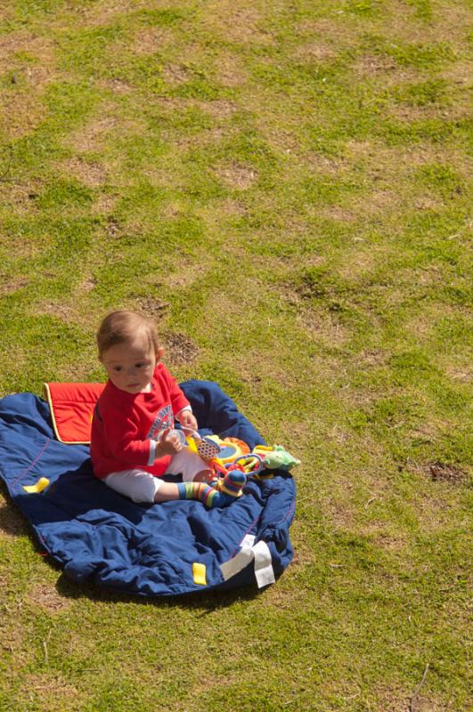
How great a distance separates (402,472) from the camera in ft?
18.4

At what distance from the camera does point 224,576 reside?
4.70 metres

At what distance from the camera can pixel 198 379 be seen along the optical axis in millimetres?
6133

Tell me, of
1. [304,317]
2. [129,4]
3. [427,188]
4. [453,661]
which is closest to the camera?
[453,661]

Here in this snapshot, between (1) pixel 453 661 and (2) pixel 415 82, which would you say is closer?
(1) pixel 453 661

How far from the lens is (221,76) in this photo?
9.09 m

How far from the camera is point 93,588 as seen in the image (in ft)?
15.4

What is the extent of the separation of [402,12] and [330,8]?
2.56 ft

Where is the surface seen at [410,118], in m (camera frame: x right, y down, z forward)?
(1.65, -2.26, 8.74)

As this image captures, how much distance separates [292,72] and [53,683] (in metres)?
6.73

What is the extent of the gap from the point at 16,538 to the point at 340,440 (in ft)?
6.82

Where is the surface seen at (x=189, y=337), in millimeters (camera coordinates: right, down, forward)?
(-332, -128, 6461)

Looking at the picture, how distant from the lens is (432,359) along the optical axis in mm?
6445

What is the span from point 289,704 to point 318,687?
176 mm

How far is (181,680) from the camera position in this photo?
435cm

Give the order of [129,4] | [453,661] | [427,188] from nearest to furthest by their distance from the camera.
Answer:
[453,661] < [427,188] < [129,4]

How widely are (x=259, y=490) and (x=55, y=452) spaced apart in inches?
48.3

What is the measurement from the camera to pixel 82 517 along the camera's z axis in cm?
501

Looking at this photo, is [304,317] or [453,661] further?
[304,317]

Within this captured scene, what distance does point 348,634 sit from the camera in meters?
4.64

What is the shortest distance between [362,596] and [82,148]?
495cm

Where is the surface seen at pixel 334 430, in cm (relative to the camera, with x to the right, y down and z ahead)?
(62, 47, 586)
